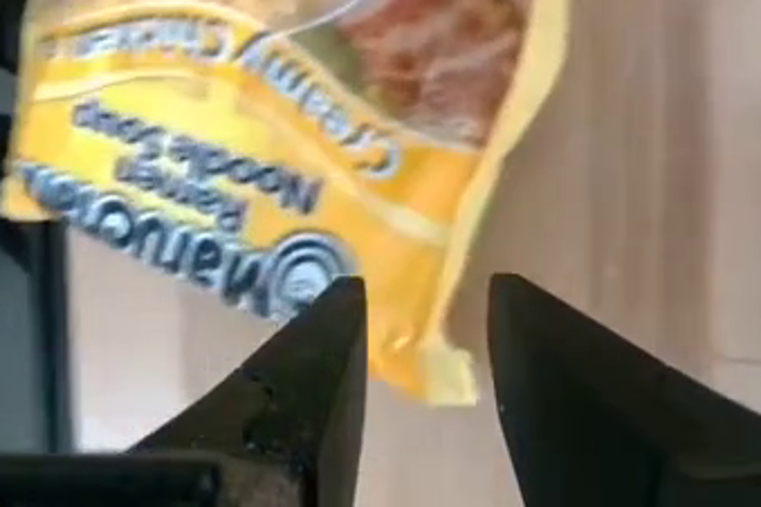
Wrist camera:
The alignment correction needed for the yellow Creamy Chicken packet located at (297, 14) in the gripper's own frame is 23 mm to the left and 34 mm up.
Counting only the direction the gripper points, the yellow Creamy Chicken packet is ahead of the jaw tips by 63 mm.
